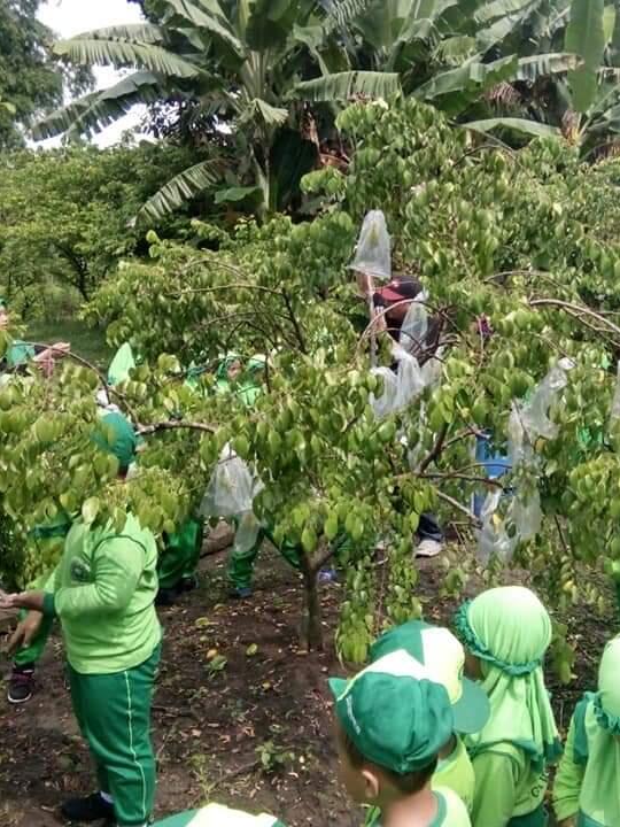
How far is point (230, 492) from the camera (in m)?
2.95
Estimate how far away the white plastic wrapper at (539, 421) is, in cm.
275.0
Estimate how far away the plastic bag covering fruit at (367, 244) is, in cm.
305.1
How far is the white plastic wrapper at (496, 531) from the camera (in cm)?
305.3
